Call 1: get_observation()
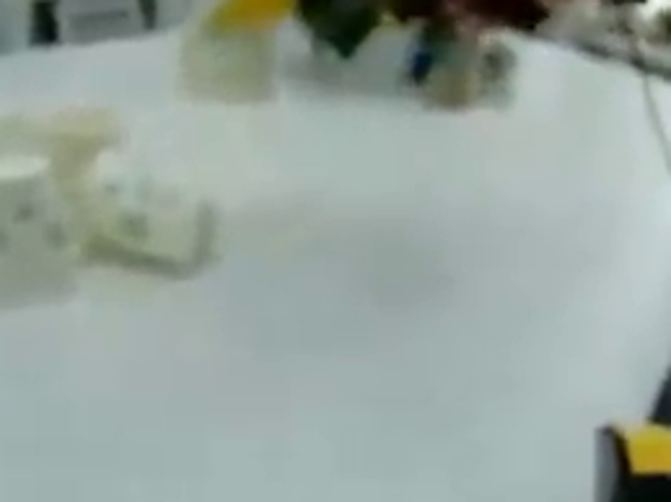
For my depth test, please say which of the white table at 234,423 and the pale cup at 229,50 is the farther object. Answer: the pale cup
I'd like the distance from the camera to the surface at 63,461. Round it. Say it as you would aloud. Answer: twenty-two centimetres
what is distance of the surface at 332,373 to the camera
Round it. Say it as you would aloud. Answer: thirty-one centimetres
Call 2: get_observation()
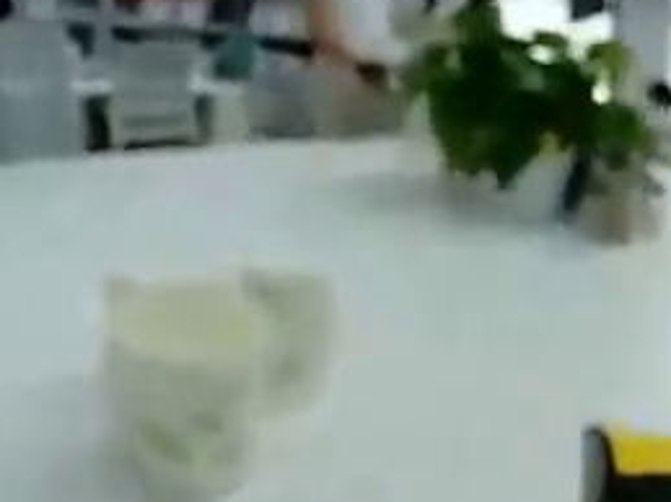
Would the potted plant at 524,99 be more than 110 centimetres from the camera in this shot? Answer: no
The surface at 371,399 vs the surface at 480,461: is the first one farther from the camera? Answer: yes
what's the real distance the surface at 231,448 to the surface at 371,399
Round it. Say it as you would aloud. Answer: twelve centimetres
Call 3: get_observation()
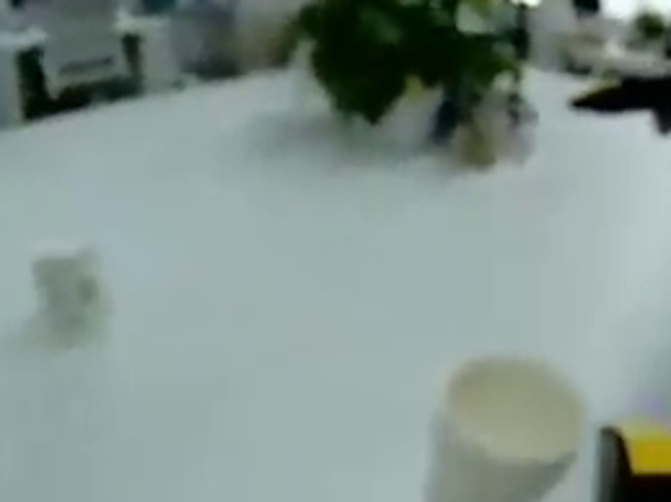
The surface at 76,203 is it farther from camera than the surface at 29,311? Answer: yes
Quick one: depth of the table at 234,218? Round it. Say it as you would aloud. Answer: sixty-four centimetres
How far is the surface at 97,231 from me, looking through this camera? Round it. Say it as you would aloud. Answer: fifty-nine centimetres
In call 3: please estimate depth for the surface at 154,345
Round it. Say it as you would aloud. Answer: forty-two centimetres
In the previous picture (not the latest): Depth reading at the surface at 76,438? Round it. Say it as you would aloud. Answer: twenty-five centimetres
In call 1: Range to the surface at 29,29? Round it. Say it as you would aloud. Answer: two hundred forty-one centimetres
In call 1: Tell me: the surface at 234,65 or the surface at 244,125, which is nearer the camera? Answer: the surface at 234,65
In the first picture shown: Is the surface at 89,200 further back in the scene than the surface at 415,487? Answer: yes
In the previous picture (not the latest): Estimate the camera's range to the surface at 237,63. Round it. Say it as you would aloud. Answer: four hundred twenty-four centimetres
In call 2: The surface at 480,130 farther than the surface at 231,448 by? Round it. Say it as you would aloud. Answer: forty-nine centimetres
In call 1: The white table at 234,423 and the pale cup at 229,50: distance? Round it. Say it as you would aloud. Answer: twenty-two centimetres
